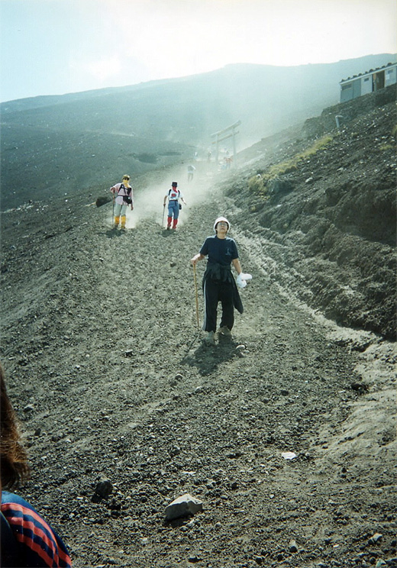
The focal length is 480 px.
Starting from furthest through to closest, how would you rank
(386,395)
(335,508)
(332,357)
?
(332,357)
(386,395)
(335,508)

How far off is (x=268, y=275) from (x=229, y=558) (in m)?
8.55

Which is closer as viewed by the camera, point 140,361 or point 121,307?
point 140,361

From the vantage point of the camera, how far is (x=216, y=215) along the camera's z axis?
18078 mm

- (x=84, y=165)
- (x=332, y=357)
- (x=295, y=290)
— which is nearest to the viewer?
(x=332, y=357)

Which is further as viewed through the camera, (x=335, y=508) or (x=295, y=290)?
(x=295, y=290)

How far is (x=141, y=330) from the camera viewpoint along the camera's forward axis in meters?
8.87

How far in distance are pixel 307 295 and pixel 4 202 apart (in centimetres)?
3324

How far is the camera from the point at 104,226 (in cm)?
1631

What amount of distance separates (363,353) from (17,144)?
196 feet

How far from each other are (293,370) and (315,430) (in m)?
1.52

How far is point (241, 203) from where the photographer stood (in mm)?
17812

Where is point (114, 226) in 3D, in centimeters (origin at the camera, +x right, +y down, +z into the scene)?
(-285, -196, 1627)

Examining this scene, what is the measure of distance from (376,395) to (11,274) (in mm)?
12632

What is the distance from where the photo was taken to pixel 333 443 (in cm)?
470

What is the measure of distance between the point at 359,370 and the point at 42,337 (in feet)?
19.1

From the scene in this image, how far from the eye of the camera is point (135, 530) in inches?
152

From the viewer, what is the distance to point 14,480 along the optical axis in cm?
164

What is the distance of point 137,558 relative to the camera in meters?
3.43

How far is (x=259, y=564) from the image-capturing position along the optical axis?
309 cm

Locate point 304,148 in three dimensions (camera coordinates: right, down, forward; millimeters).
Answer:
(4788, -6136, 21625)

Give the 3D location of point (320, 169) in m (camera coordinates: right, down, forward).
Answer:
(4.03, -3.80, 15.79)

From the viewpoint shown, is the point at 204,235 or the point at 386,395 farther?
the point at 204,235
